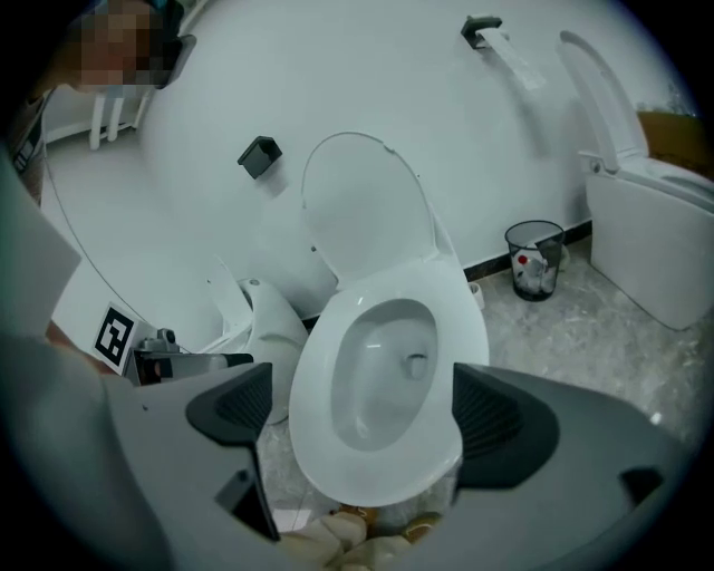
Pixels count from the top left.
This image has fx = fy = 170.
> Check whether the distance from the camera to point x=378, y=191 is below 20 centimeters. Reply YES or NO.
NO
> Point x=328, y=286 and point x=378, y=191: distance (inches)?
Roughly 27.5 inches
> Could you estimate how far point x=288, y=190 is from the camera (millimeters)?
Roughly 722 millimeters
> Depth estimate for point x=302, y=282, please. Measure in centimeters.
Roughly 103.5 centimeters
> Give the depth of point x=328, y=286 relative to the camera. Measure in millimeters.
Roughly 1009 millimeters
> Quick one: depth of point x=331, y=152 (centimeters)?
Roughly 39.1 centimeters
